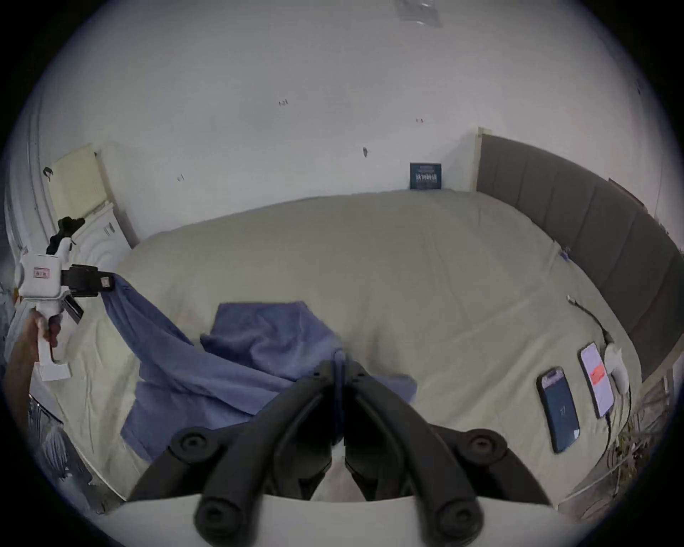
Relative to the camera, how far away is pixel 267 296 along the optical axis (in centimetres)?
40.9

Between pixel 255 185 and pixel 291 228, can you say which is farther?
pixel 255 185

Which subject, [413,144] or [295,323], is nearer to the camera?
[295,323]

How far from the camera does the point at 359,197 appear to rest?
839mm

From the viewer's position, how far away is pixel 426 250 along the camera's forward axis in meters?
0.472

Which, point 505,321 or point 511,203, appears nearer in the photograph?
point 505,321

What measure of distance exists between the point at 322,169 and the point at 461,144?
72.4 centimetres

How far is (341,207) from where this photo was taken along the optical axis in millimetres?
767

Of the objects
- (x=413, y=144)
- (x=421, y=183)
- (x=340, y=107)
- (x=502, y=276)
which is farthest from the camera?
(x=421, y=183)

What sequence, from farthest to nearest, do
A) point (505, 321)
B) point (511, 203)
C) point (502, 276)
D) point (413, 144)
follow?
point (413, 144) → point (511, 203) → point (502, 276) → point (505, 321)

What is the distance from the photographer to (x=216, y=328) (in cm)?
34.0

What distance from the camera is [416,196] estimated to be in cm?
80.0

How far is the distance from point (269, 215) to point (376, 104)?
0.682 metres

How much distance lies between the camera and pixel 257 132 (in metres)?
0.716

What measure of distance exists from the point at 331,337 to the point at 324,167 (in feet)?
2.656

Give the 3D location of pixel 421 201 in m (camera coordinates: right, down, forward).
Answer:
(0.324, -0.294, 0.746)

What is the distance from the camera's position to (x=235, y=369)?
8.72 inches

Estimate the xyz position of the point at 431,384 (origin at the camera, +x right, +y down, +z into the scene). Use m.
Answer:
(0.128, 0.157, 0.244)

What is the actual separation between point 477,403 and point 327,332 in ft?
0.847

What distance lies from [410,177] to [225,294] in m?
0.940

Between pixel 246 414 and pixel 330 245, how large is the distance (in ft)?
1.427

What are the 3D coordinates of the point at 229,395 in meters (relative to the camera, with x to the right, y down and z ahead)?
(-0.139, 0.150, 0.196)

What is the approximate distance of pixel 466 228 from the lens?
0.535m
